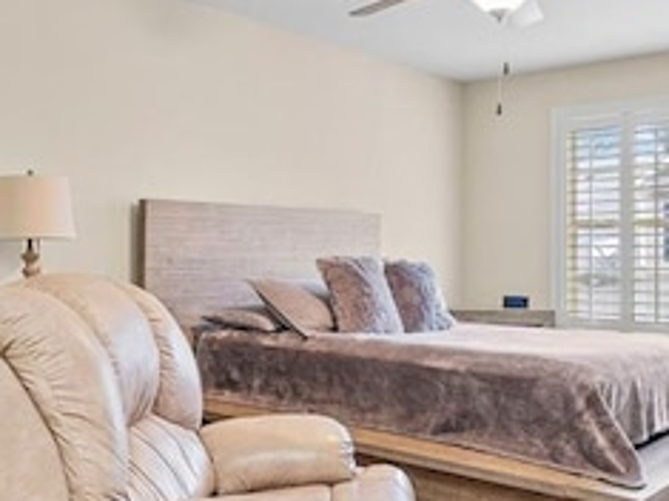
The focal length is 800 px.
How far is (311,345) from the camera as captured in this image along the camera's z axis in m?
3.55

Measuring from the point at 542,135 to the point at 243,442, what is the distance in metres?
4.14

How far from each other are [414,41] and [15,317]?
12.2 ft

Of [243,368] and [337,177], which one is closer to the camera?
[243,368]

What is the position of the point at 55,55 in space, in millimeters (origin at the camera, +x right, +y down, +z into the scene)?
(-1270, -889, 3703)

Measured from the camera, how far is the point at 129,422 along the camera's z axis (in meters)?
2.02

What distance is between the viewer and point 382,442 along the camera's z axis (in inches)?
122

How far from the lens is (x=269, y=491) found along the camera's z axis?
2.24 m

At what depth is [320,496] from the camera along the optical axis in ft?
6.85

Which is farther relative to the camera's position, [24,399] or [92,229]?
[92,229]

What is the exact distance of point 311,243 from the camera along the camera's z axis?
15.7ft

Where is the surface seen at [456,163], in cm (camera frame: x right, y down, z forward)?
(96, -67, 617)

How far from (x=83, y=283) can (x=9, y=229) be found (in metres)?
1.26

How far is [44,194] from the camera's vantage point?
3206mm

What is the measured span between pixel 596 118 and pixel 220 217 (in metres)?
2.81

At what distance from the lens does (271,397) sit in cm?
364

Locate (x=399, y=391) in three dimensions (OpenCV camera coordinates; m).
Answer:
(0.27, 0.57, 3.19)

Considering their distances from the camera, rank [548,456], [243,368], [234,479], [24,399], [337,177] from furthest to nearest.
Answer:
[337,177]
[243,368]
[548,456]
[234,479]
[24,399]

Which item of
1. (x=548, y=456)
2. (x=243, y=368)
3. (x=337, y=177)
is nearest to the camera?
(x=548, y=456)

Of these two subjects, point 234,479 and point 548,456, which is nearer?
point 234,479

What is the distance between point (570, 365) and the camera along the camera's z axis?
2.84 m

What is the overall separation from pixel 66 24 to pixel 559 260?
3.61 metres

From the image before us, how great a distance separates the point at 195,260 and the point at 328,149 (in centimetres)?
136
